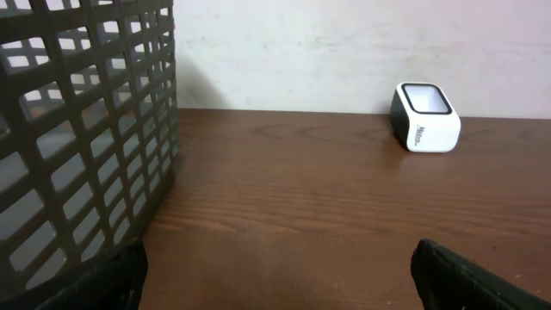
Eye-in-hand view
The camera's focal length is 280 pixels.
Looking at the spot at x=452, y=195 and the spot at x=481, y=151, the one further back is the spot at x=481, y=151.
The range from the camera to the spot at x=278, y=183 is 40.2 cm.
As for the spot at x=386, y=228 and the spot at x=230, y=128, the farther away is the spot at x=230, y=128.
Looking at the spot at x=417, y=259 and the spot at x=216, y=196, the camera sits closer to the spot at x=417, y=259.
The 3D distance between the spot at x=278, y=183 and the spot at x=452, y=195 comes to 24.4 cm.
